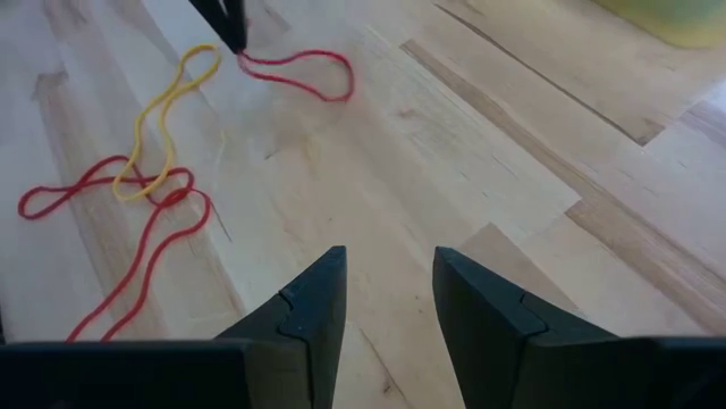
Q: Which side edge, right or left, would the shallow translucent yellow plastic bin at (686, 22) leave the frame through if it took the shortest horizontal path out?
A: right
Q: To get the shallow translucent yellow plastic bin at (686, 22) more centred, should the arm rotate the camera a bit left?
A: no
